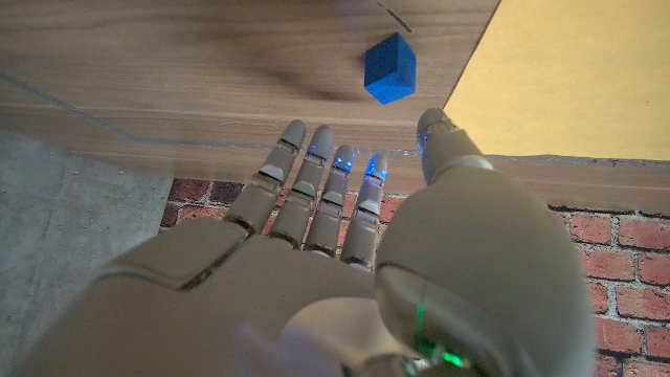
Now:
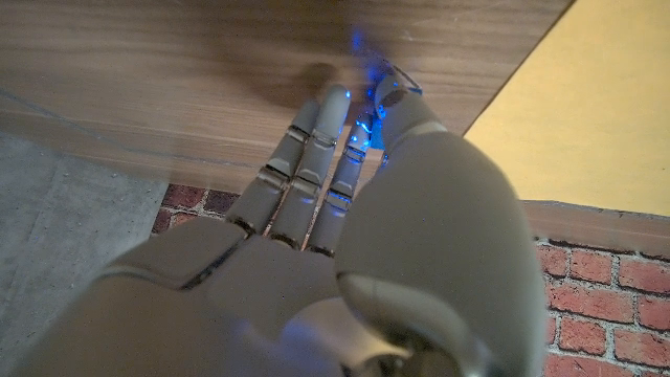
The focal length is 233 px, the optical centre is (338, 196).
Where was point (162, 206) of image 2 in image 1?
[169, 201]
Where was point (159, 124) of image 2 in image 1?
[167, 104]
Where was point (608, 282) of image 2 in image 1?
[608, 242]
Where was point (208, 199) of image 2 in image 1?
[214, 190]
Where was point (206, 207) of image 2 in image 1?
[212, 198]
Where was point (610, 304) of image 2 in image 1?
[611, 263]
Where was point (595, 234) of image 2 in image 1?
[593, 192]
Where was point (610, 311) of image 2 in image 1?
[611, 270]
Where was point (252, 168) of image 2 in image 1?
[257, 149]
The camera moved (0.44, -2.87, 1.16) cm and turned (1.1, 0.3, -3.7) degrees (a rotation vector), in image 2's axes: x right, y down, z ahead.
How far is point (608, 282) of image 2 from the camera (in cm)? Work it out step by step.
Match in image 1: (608, 242)
Lens distortion: small, but non-square pixels can throw off triangulation
Depth by eye ~ 50.2 cm
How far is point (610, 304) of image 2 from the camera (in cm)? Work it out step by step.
Match in image 1: (611, 263)
Lens distortion: small, but non-square pixels can throw off triangulation
Depth by eye ~ 49.5 cm
